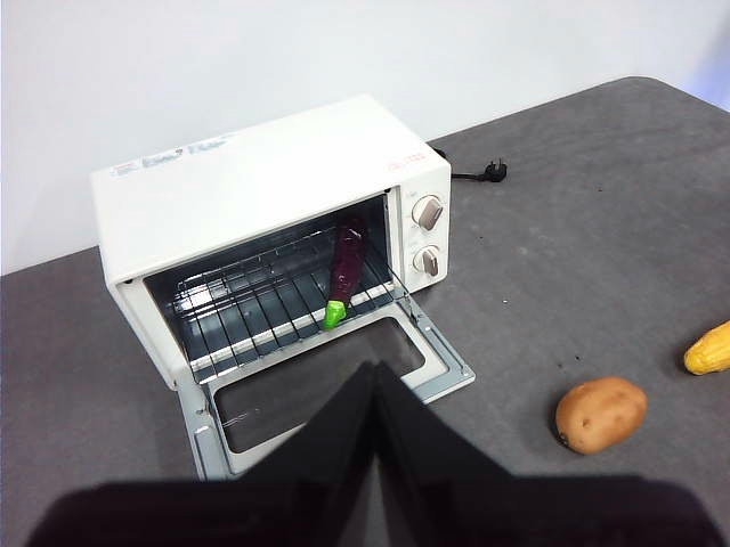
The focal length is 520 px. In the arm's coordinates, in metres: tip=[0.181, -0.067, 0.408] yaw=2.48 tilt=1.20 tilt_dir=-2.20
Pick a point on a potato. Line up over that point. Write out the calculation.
Potato: pixel (600, 414)
Spot straight below the gripper: below the picture
Offset right in the picture: about 0.186 m
Offset up in the picture: about 0.208 m
Picture right, in the arm's axes = (cos(yaw), sin(yaw)) = (cos(2.48), sin(2.48)) = (-0.789, 0.614)
Picture up, in the arm's axes = (-sin(yaw), cos(yaw)) = (-0.614, -0.789)
Move = offset right * picture right + offset up * picture up = 0.186 * (-0.789, 0.614) + 0.208 * (-0.614, -0.789) = (-0.274, -0.050) m
Goal = tip + move = (0.181, -0.067) + (-0.274, -0.050) = (-0.093, -0.117) m
Length of the move = sqrt((-0.274)^2 + (-0.050)^2) = 0.279 m
Lined up to begin with (within 0.02 m)? 0.279 >= 0.02, so no
